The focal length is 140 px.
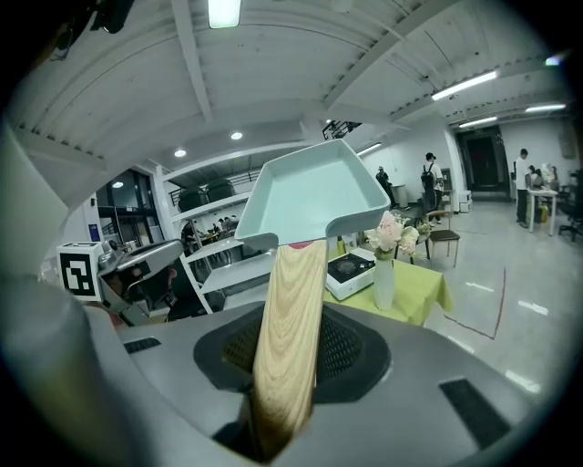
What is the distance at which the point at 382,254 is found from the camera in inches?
14.53

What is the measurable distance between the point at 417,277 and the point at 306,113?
8.515ft

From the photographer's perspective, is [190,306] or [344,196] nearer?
[344,196]

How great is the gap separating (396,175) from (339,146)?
17.634 ft

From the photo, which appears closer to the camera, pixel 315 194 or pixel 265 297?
pixel 315 194

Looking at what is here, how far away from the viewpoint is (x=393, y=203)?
409.2 centimetres

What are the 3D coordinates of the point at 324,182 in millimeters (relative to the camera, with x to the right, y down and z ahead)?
(47, -73, 190)

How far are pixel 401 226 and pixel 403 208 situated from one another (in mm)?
4849

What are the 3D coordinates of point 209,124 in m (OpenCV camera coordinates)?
(-1.216, -1.610, 1.549)

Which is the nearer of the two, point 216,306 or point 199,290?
point 199,290

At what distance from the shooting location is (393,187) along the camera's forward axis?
386.4cm

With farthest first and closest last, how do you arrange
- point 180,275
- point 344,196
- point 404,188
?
point 404,188 → point 180,275 → point 344,196

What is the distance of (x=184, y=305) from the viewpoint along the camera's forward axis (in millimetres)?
1422

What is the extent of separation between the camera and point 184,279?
1.503 meters

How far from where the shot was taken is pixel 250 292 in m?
1.888

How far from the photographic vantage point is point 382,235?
0.323 m

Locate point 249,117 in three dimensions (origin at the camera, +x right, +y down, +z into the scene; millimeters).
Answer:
(-653, -1762, 1683)

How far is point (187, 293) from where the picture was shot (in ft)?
5.057

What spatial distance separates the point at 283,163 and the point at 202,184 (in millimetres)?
1999

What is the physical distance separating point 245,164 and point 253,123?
0.869 meters

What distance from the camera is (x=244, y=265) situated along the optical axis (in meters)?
1.699

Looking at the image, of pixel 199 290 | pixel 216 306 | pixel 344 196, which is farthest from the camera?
pixel 216 306

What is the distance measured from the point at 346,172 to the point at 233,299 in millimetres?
2112
